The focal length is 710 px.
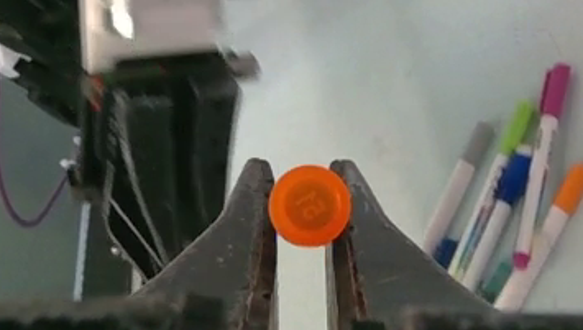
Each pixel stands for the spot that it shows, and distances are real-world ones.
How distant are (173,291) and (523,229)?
352 millimetres

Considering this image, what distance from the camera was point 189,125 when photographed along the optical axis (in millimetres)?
314

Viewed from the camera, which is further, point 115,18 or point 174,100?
point 174,100

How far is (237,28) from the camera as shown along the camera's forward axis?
70.3cm

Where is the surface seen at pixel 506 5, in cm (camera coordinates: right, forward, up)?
(16.0, 51.0, 11.8)

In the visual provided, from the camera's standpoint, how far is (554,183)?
0.426m

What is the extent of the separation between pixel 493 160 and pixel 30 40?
291 millimetres

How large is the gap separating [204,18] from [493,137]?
10.01 inches

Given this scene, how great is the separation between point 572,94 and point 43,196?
0.554 meters

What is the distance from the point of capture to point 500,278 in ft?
1.355

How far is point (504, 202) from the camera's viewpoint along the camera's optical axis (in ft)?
1.418

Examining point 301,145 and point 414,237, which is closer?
point 414,237

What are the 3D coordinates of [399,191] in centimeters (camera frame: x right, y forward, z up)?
(7.5, 49.4, -1.7)

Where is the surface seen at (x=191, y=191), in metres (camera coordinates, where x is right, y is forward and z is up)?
(-0.045, 0.327, -0.011)

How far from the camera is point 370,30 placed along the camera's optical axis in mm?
586

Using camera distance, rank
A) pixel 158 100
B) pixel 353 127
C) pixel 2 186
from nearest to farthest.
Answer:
pixel 158 100 < pixel 353 127 < pixel 2 186

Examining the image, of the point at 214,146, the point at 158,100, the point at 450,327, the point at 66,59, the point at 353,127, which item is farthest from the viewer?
the point at 353,127

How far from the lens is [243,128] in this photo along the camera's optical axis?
62.8 centimetres

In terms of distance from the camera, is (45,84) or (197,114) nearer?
(197,114)

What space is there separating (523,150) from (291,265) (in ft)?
0.610

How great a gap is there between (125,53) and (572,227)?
10.66 inches

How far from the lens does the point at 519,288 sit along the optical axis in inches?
15.84

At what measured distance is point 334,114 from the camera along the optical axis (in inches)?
22.29
